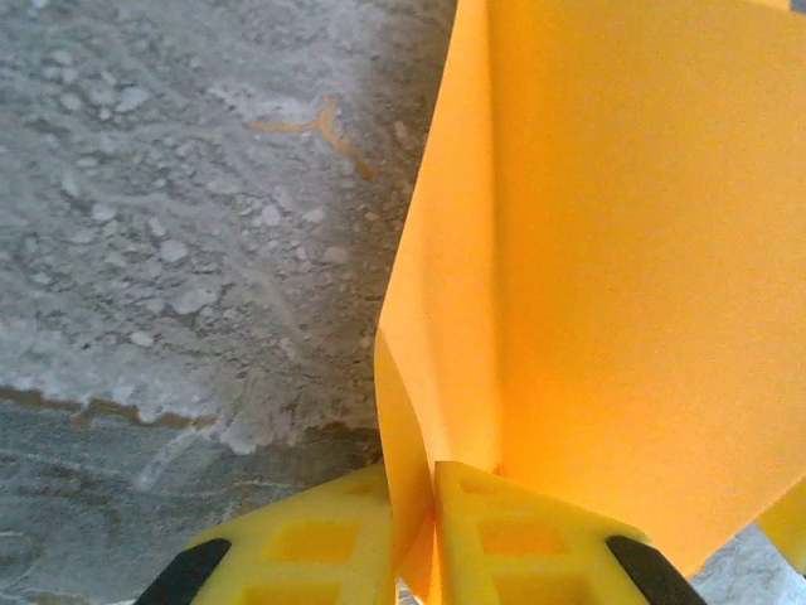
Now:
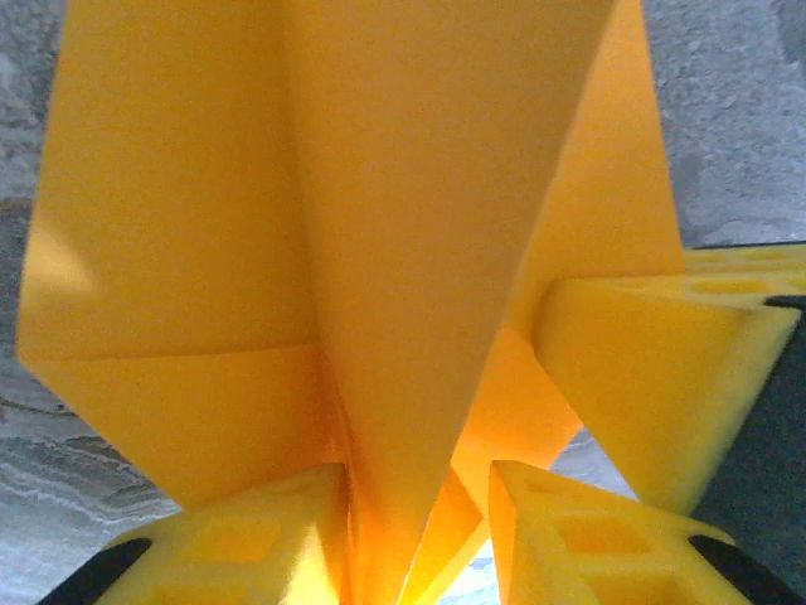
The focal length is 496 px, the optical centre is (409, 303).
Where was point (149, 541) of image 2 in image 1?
on the gripper
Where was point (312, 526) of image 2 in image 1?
on the gripper
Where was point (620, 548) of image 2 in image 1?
on the gripper
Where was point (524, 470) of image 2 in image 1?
on the gripper
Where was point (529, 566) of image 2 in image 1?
on the gripper
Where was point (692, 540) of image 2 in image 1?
on the gripper
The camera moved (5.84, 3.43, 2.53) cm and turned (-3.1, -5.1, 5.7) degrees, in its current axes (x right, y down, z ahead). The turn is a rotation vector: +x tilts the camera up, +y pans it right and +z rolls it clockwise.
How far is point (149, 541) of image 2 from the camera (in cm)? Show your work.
Match in image 1: it moves with the camera, so can't triangulate
Depth: about 6.3 cm
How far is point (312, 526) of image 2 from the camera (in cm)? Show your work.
Match in image 1: it moves with the camera, so can't triangulate
Depth: about 6.7 cm
